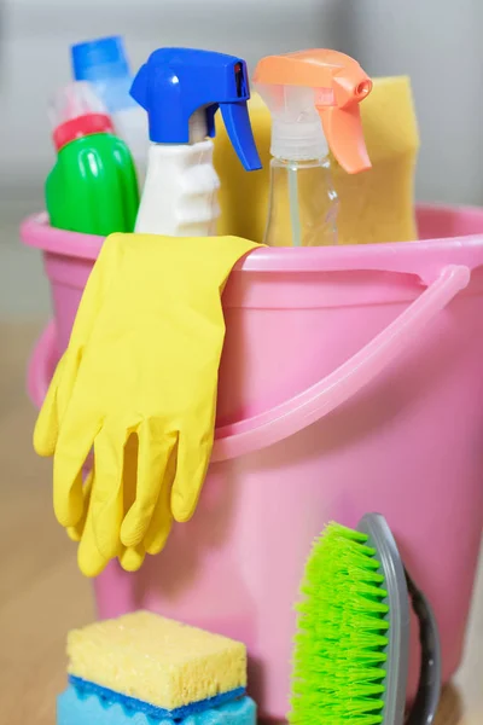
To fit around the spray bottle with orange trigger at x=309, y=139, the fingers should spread 0.06 m.
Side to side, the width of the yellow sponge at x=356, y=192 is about 0.15 m.
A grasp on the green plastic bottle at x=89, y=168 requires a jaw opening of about 0.06 m.
